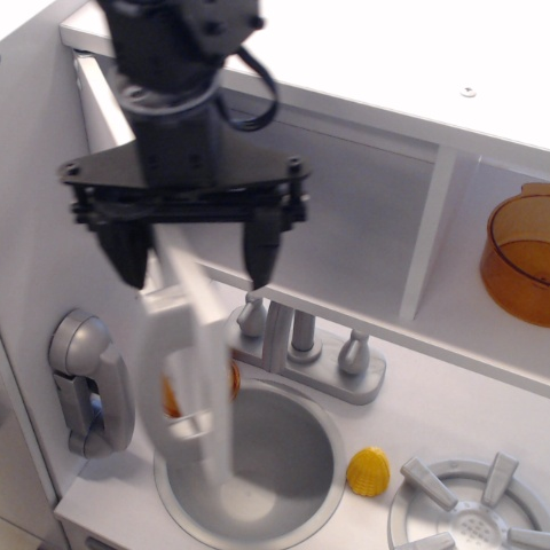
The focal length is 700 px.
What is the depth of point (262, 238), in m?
0.29
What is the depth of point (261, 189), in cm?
28.8
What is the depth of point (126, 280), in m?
0.33
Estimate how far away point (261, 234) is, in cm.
29.1
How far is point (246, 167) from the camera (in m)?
0.28
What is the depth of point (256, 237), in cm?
29.3
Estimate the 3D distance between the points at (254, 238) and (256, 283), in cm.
3.3
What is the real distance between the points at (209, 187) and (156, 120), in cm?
4.4
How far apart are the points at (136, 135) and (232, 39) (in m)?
0.05
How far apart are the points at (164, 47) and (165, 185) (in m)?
0.07
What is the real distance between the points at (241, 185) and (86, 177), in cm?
6.4
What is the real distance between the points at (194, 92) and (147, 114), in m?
0.02
